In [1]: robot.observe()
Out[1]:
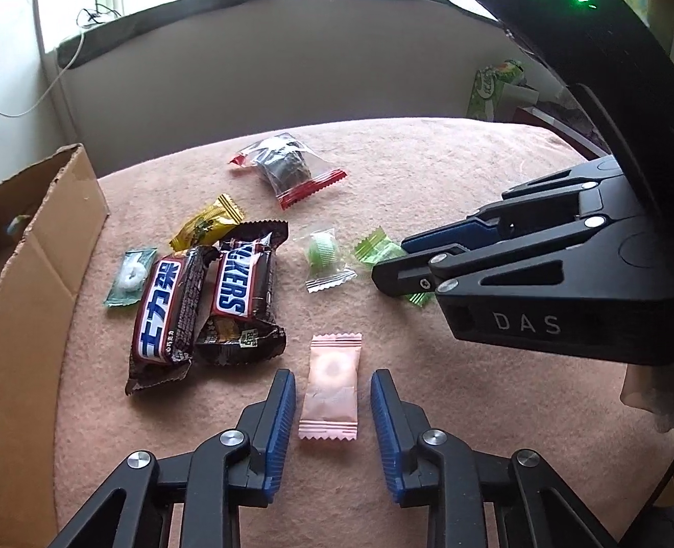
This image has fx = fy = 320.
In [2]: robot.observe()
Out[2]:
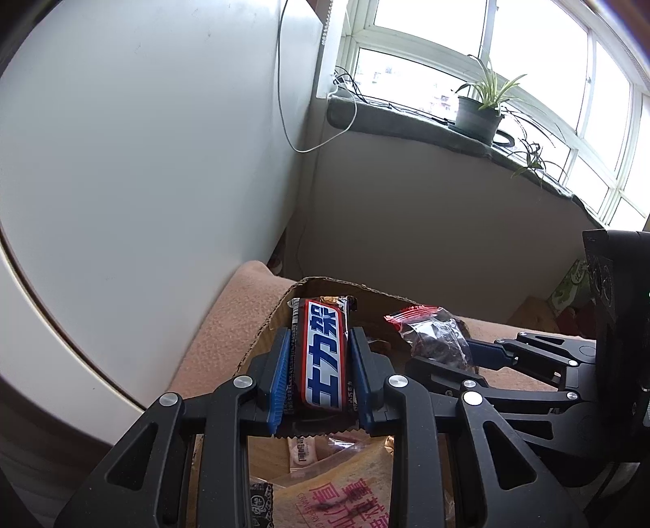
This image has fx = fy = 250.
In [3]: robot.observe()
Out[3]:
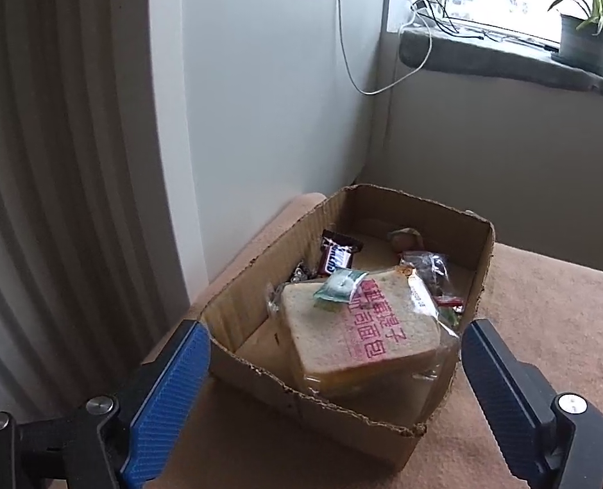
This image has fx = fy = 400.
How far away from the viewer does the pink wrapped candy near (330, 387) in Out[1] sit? I'd estimate 11.7 cm.
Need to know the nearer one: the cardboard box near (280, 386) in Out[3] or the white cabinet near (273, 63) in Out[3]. Closer: the cardboard box
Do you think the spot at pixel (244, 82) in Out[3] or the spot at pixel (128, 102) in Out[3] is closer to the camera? The spot at pixel (128, 102) in Out[3], by the look of it.
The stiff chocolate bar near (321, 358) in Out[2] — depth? Depth: 10.2 cm.
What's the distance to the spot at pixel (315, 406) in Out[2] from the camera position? I'd say 8.8 cm.
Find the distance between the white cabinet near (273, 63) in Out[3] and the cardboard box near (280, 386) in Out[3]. Just about 32.7 cm.
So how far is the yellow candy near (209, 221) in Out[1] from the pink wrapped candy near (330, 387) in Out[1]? My estimate is 11.2 cm.
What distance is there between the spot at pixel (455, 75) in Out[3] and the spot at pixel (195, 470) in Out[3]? My estimate is 80.2 cm.
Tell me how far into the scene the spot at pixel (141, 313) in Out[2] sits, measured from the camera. The camera is 14.2 cm from the spot at pixel (141, 313) in Out[2].
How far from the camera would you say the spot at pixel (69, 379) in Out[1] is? 11.1 cm.
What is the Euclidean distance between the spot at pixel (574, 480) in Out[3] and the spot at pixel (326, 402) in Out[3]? Around 19.3 cm.
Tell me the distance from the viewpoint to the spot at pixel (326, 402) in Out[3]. The spot at pixel (326, 402) in Out[3] sits about 22.8 cm away.
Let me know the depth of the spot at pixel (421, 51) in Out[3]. Approximately 71.8 cm.
